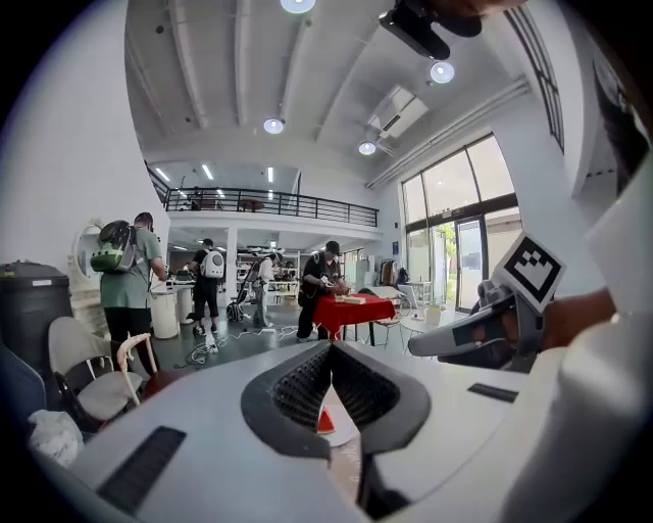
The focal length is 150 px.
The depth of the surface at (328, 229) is four hundred seventy-four centimetres.
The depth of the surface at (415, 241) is four hundred forty-seven centimetres.
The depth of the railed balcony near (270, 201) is four hundred sixty-one centimetres.
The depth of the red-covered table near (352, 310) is one hundred fifty-one centimetres.
